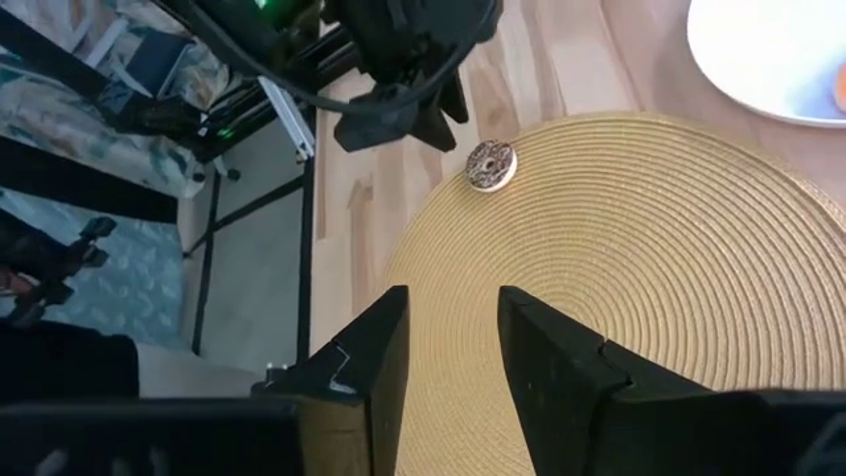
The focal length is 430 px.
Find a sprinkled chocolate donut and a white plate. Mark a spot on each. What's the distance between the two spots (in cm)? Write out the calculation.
Sprinkled chocolate donut: pixel (492, 160), depth ≈ 38.3 cm
White plate: pixel (768, 44), depth ≈ 30.0 cm
Difference across the image ≈ 19.3 cm
Depth difference = 38.3 − 30.0 = 8.3 cm
Straight-line distance = √(difference across the image² + depth difference²) = √(19.3² + 8.3²) = 21.0 cm
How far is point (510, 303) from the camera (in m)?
0.10
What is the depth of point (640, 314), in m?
0.29
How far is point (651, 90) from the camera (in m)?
0.34
